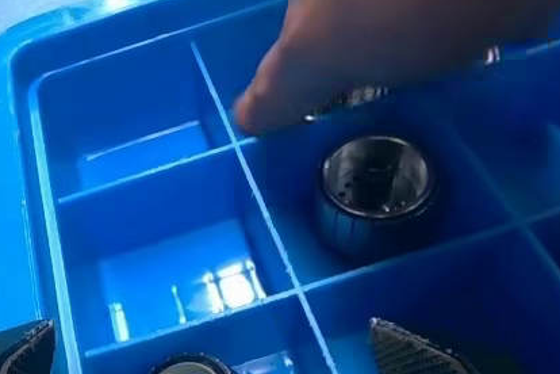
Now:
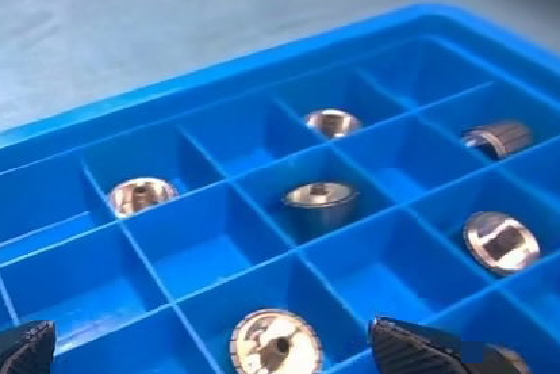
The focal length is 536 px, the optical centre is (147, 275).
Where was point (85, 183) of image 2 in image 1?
hidden
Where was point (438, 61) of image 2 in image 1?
out of view
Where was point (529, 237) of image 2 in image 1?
out of view
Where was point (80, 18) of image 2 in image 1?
out of view
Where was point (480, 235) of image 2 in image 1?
out of view
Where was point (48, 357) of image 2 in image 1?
on the gripper
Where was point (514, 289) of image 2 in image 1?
out of view
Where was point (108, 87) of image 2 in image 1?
out of view
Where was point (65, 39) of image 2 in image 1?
out of view
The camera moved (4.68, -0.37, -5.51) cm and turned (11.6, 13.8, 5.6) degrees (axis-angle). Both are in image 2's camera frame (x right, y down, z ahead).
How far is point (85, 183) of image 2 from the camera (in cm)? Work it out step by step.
Same point in image 1: hidden, so can't triangulate
Depth by eye ≈ 25.8 cm
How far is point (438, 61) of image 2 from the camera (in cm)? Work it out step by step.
Same point in image 1: out of view, so can't triangulate
Depth by eye ≈ 29.7 cm
